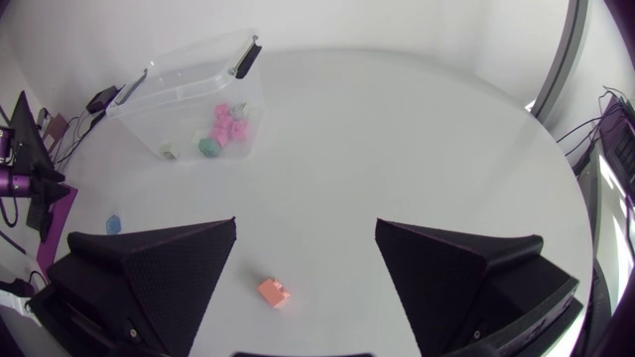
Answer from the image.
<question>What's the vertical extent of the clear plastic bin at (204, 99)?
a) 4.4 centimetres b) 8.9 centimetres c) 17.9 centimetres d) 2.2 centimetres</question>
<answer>c)</answer>
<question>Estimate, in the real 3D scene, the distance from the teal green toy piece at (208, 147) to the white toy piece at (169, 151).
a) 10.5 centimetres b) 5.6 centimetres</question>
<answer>a)</answer>
